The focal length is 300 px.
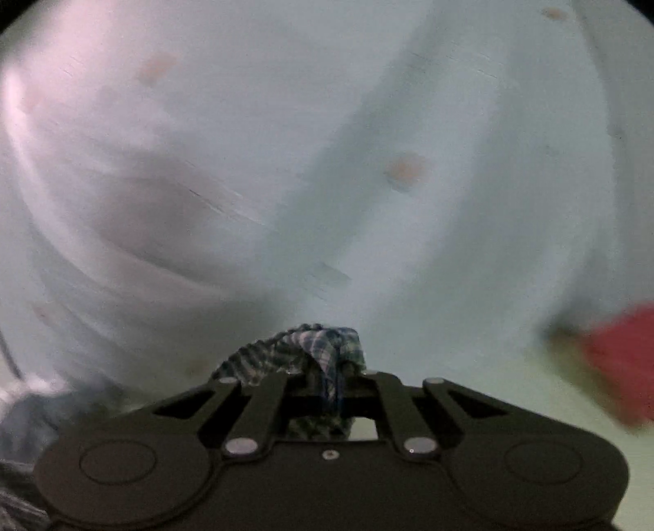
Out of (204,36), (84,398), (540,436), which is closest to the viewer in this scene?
(540,436)

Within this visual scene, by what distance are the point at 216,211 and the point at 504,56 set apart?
529mm

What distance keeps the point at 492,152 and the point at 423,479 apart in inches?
19.06

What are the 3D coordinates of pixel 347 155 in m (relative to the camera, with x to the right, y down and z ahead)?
(0.017, -0.182, 0.401)

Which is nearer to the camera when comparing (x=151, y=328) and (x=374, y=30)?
(x=374, y=30)

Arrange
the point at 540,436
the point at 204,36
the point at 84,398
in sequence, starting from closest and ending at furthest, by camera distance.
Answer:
the point at 540,436
the point at 204,36
the point at 84,398

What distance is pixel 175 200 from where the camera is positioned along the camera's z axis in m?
0.407

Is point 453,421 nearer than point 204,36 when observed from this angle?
Yes

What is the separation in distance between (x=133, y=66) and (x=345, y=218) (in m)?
0.465

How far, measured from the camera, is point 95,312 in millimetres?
438

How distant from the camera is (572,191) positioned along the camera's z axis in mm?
426

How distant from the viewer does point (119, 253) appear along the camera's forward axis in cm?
41.8

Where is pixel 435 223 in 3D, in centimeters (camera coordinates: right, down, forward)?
(14.7, -9.0, 42.7)

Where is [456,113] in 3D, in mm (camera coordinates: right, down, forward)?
(182, -258, 384)

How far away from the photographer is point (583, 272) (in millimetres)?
490

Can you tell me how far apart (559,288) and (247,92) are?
0.657m

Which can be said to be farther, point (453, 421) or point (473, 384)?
point (473, 384)

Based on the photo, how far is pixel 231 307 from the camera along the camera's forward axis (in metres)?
0.449

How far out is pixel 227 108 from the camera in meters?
0.375

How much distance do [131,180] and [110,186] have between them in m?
0.049

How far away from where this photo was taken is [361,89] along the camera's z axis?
0.373m

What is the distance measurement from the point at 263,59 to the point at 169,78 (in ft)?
0.515

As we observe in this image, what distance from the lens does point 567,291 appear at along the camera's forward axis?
0.500m
